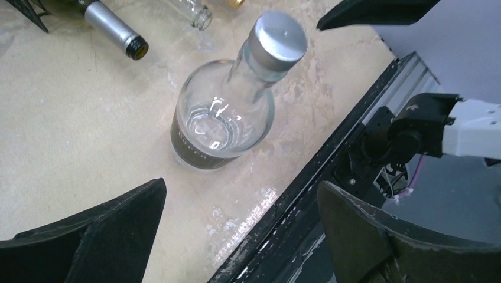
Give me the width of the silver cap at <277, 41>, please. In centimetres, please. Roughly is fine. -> About 3 centimetres.
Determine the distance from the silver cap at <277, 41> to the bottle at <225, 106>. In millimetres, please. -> About 83 millimetres.
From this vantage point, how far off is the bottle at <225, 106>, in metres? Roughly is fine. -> About 0.21 metres.
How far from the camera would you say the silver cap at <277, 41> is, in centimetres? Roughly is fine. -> About 14 centimetres.
